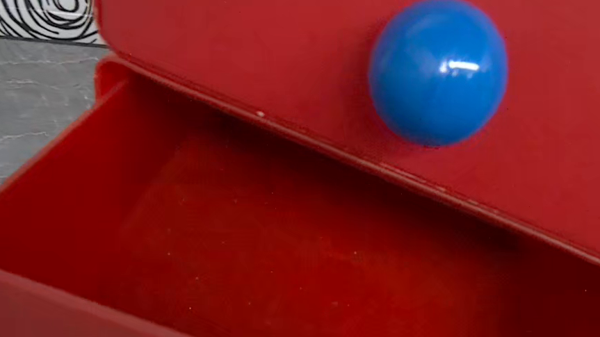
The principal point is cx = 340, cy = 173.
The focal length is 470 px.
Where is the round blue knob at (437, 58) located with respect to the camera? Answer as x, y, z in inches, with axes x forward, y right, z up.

(3.6, 0.8, 0.9)

